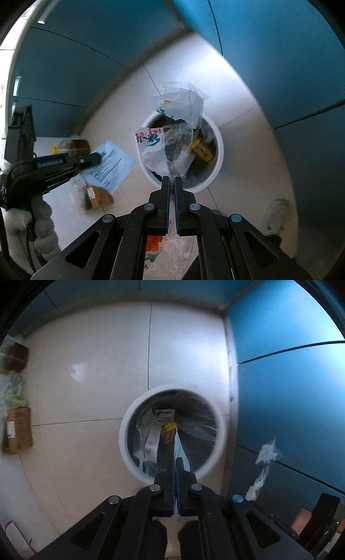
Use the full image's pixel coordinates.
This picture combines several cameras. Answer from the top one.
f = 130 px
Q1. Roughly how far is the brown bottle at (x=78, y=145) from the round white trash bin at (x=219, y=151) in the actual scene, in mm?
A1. That's roughly 1015mm.

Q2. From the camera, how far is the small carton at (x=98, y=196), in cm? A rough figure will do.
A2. The small carton at (x=98, y=196) sits about 77cm away.

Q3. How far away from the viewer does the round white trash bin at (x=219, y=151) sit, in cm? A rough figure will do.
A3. The camera is 31cm from the round white trash bin at (x=219, y=151).

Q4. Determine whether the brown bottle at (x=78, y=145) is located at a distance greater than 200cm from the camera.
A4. Nope

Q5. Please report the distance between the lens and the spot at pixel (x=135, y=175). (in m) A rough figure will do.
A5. I'd say 0.67m.

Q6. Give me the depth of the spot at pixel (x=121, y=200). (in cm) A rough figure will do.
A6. The spot at pixel (x=121, y=200) sits about 73cm away.

